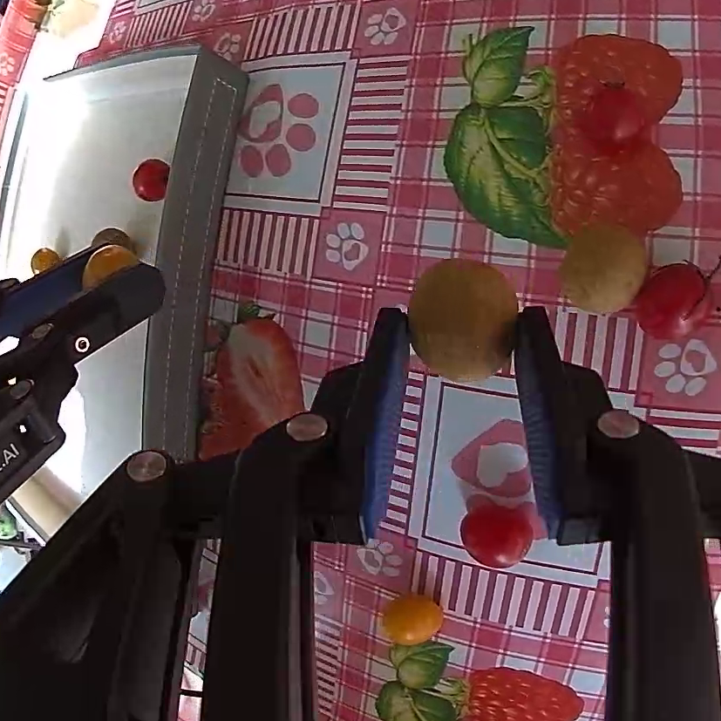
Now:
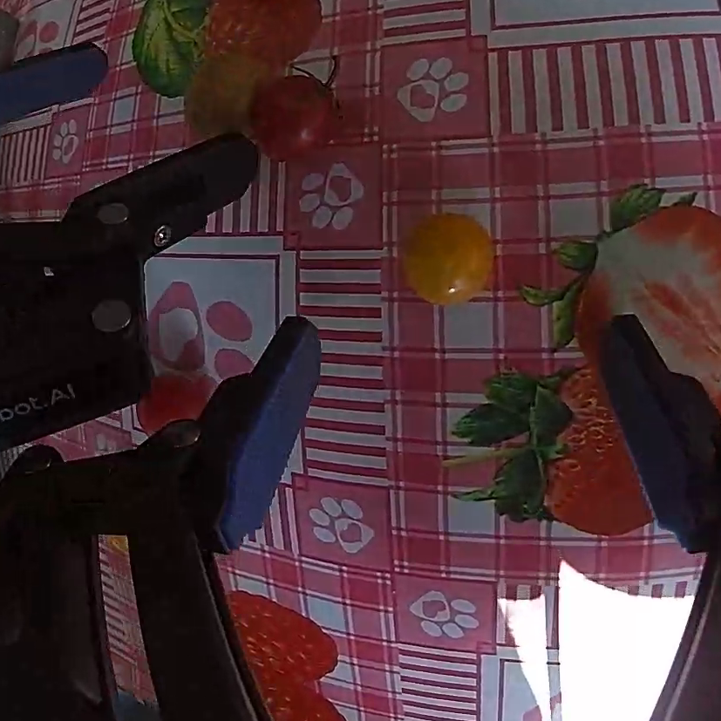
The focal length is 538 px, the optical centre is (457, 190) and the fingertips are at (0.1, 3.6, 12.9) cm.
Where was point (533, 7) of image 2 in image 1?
out of view
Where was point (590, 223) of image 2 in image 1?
out of view
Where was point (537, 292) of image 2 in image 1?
out of view
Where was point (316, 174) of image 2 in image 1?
[673, 345]
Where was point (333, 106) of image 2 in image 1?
[705, 294]
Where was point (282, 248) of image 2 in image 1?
[632, 404]
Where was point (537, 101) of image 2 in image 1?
out of view
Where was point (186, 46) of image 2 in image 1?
[523, 184]
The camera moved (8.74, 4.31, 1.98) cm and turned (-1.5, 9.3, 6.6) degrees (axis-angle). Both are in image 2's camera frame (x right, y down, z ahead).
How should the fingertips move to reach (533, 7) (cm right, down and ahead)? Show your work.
Same point in image 1: out of view, so can't triangulate
Estimated depth ~ 14.2 cm
Right of the camera ~ 2.1 cm
Down from the camera ~ -5.1 cm
From the fingertips = (right, down, depth) - fingertips = (2.1, -5.1, 14.2) - (0.1, 3.6, 12.9) = (2.0, -8.7, 1.3) cm
Would closing now pinch that exact spot? no
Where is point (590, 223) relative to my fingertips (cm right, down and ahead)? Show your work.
Same point in image 1: out of view, so can't triangulate
Estimated depth ~ 12.9 cm
Right of the camera = (x - centre x) * depth / focal length = (590 - 457) * 12.9 / 538 = 3.2 cm
Down from the camera = (y - centre y) * depth / focal length = (223 - 190) * 12.9 / 538 = 0.8 cm
From the fingertips = (right, down, depth) - fingertips = (3.2, 0.8, 12.9) - (0.1, 3.6, 12.9) = (3.1, -2.8, 0.0) cm
Would closing now pinch that exact spot? no
